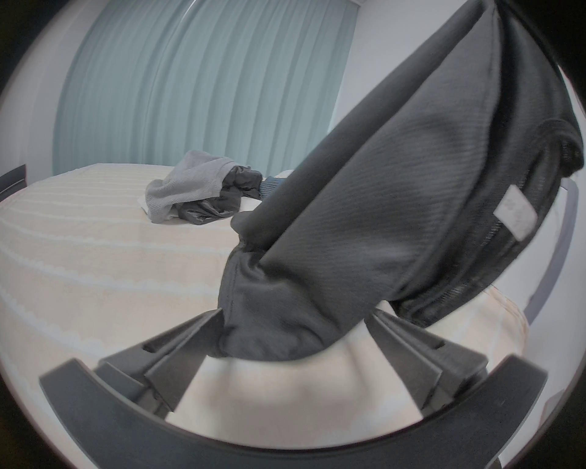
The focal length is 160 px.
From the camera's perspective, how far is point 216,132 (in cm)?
113.0

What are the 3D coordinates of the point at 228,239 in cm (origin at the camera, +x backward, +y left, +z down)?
(-25.1, 10.5, 1.0)

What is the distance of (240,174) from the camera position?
13.41 inches

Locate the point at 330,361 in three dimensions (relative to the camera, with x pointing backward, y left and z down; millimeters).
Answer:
(-110, -33, 108)

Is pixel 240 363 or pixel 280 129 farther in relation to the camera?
pixel 280 129

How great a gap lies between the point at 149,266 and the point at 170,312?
0.254ft

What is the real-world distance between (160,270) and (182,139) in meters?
1.484

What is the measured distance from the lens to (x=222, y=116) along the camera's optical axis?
108.2cm

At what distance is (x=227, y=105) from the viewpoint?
1048 mm

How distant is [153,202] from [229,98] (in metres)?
1.390

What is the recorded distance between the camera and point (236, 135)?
3.909 feet

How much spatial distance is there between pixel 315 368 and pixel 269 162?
1.546 m

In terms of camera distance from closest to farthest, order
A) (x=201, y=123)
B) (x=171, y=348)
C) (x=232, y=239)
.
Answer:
(x=171, y=348), (x=232, y=239), (x=201, y=123)

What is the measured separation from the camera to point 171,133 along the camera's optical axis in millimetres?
1007

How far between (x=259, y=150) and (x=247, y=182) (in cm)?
114.2

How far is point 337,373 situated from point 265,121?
1586 millimetres

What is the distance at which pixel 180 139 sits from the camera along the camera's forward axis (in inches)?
41.75

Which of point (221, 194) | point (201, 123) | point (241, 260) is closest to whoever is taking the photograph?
point (241, 260)

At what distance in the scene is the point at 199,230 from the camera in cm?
25.2

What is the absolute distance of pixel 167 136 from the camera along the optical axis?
1.008 m

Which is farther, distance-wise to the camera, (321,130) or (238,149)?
(321,130)

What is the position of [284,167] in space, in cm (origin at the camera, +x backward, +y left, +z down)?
(-149.9, 7.2, -66.0)
